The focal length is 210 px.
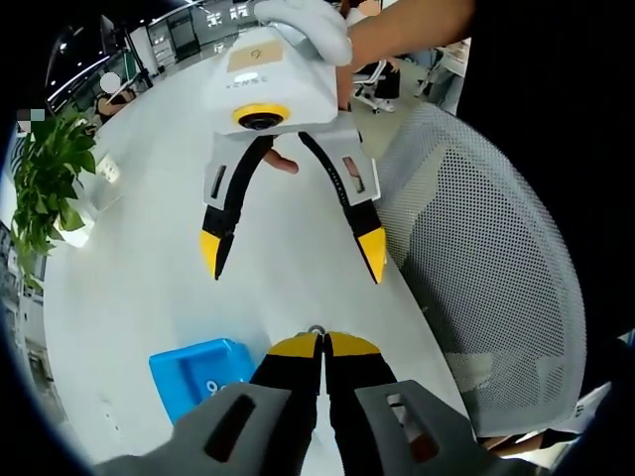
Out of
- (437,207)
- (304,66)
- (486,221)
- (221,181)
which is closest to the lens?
(304,66)

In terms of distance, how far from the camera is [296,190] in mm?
293

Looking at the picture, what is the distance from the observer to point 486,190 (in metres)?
0.159

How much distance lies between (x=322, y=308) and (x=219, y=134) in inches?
7.87

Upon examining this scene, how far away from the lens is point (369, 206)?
0.474ft

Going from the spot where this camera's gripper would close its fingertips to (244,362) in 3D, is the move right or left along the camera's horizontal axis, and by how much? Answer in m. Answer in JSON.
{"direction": "left", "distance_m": 0.081}

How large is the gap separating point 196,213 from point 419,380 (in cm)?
38.0

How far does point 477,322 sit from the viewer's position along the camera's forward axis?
0.181m

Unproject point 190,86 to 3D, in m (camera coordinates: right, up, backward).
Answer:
(-0.545, 0.627, -0.564)

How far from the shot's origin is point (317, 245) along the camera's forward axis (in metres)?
0.256

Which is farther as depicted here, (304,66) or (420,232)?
(420,232)

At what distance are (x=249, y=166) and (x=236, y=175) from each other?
0.013m

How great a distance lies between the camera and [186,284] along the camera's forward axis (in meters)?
0.234

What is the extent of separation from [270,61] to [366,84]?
2.043m

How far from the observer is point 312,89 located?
0.240ft

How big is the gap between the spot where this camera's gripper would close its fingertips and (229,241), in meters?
0.113

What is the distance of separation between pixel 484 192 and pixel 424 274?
0.129 m

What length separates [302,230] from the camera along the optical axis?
10.46 inches

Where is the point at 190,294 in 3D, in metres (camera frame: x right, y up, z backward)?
(-0.171, -0.073, -0.229)

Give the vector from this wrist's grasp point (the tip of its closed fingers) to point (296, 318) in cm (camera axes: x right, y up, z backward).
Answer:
(-3.2, -3.1, -10.4)

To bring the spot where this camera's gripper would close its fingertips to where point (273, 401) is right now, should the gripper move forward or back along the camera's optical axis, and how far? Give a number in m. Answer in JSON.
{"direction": "back", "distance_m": 0.068}

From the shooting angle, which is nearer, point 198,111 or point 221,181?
point 221,181

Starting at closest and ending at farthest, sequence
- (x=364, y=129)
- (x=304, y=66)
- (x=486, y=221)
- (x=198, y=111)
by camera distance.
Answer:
(x=304, y=66) → (x=486, y=221) → (x=198, y=111) → (x=364, y=129)

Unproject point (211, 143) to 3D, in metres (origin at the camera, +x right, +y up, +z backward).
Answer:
(-0.225, 0.195, -0.355)

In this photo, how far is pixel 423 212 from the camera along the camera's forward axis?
0.228 meters

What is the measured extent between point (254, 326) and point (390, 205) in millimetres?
226
